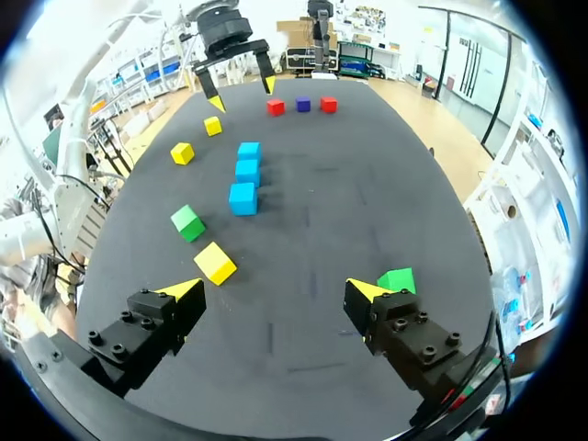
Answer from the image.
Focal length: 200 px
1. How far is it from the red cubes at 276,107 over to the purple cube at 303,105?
My estimate is 6.6 centimetres.
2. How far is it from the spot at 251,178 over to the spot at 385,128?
My estimate is 33.8 centimetres.
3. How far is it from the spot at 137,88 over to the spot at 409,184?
My estimate is 529.6 centimetres.
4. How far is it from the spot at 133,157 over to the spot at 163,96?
My estimate is 252.2 centimetres.
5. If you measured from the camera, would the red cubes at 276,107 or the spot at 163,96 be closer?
Pretty sure it's the red cubes at 276,107.
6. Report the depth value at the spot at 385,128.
Roughly 37.2 centimetres.
